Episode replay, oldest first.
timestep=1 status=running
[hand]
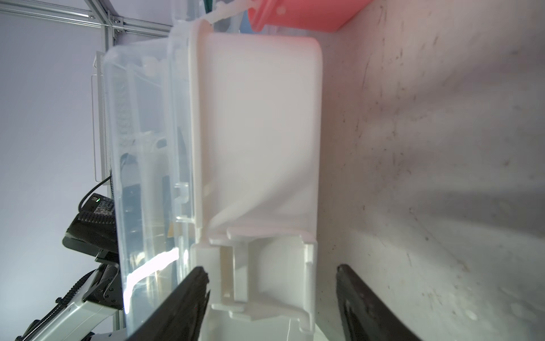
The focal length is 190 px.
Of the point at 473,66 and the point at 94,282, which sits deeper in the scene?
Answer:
the point at 94,282
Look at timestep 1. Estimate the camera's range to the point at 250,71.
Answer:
3.8 inches
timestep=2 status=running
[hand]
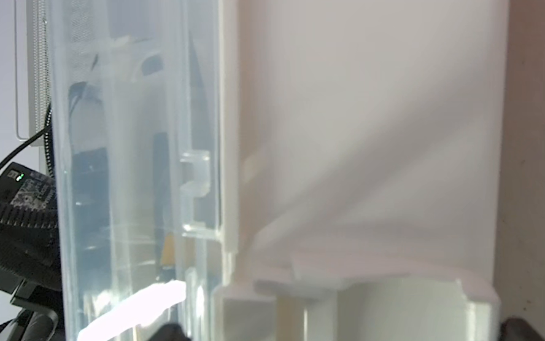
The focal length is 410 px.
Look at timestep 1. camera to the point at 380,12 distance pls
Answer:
4.7 inches
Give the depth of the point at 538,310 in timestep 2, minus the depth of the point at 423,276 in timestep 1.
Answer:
1.9 inches
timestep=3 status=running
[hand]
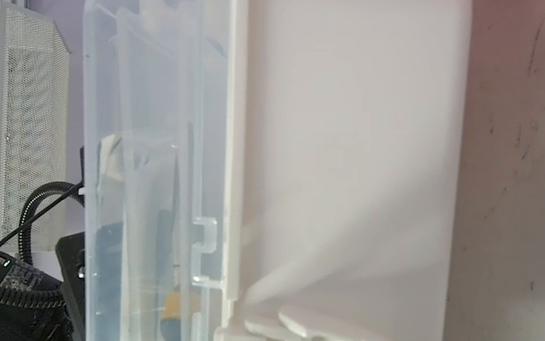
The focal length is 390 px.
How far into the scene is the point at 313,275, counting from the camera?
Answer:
3.6 inches
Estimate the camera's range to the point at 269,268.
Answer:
3.6 inches
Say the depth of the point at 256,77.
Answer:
3.8 inches
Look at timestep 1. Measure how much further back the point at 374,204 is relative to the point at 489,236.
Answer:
2.1 inches
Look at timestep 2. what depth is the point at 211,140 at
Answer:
3.7 inches
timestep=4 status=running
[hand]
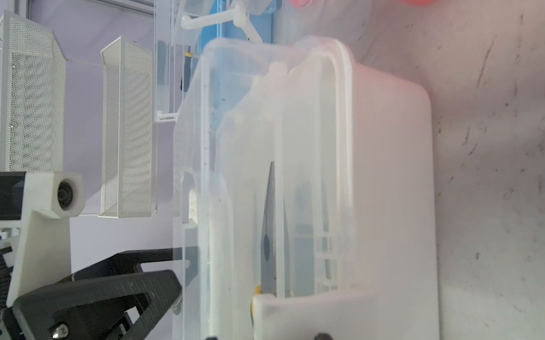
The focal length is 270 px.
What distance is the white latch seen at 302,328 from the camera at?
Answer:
3.5 inches
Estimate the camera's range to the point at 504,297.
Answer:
5.0 inches
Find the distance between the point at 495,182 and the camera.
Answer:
5.3 inches
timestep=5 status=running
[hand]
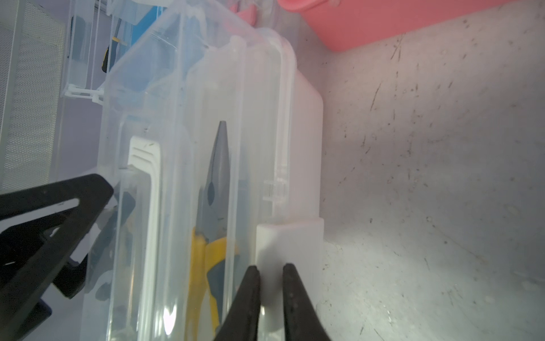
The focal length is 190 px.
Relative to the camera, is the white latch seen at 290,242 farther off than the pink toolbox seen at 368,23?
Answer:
no
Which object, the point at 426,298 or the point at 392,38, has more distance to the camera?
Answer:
the point at 392,38
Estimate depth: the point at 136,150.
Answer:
5.0 inches
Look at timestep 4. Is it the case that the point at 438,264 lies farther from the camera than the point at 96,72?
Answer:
no
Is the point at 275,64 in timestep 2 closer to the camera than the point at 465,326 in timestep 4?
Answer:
yes
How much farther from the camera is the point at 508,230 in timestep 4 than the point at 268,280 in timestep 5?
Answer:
1.7 inches
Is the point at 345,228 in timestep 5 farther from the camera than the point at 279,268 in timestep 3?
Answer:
yes
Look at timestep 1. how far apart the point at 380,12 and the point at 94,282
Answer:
18.7 inches
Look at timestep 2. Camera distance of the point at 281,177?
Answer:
3.6 inches
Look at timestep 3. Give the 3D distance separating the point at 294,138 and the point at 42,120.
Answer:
26.5 inches
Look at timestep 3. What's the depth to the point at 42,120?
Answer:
25.7 inches
